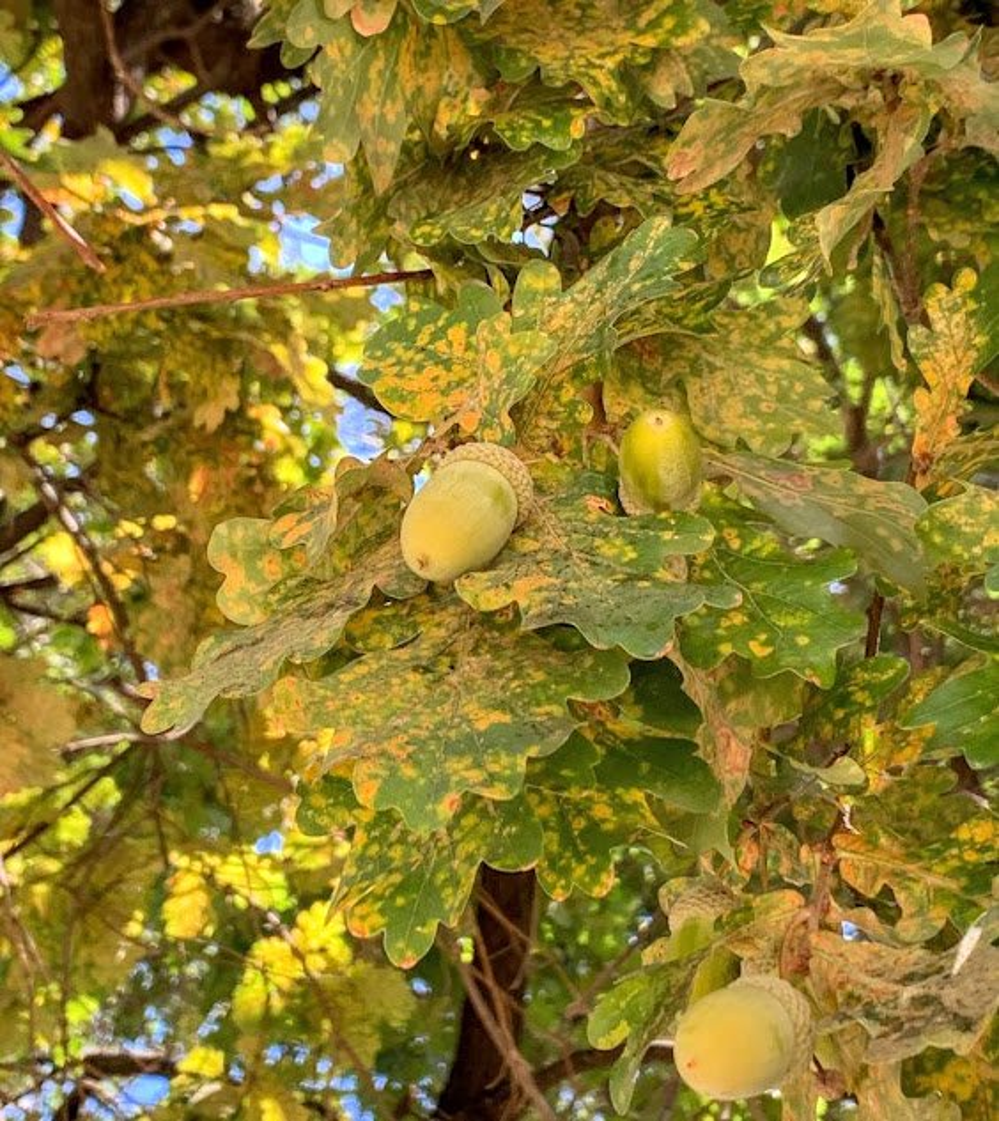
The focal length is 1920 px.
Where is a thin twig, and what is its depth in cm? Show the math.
Location: (227, 294)
Endpoints: (25, 319), (433, 273)
Size in pixels = √((433 - 25)² + (319 - 273)²) = 411 px
Physical size ≈ 9.4 cm
Distance = focal length · physical size / size in pixels = 1920 · 9.4 / 411 = 43.9 cm
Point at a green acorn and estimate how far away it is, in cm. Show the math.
Location: (464, 512)
Endpoints: (413, 571), (514, 456)
Size in pixels = √((514 - 413)² + (571 - 456)²) = 153 px
Physical size ≈ 2.6 cm
Distance = focal length · physical size / size in pixels = 1920 · 2.6 / 153 = 32.6 cm
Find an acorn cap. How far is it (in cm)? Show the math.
Location: (794, 1015)
Endpoints: (767, 974), (810, 1063)
Size in pixels = √((810 - 767)² + (1063 - 974)²) = 99 px
Physical size ≈ 1.7 cm
Distance = focal length · physical size / size in pixels = 1920 · 1.7 / 99 = 33.0 cm
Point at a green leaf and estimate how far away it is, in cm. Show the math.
Location: (449, 712)
Endpoints: (289, 730), (626, 677)
Size in pixels = √((626 - 289)² + (730 - 677)²) = 341 px
Physical size ≈ 5.7 cm
Distance = focal length · physical size / size in pixels = 1920 · 5.7 / 341 = 32.1 cm
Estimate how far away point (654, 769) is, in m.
0.352
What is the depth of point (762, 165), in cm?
47.9
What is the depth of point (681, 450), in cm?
34.0
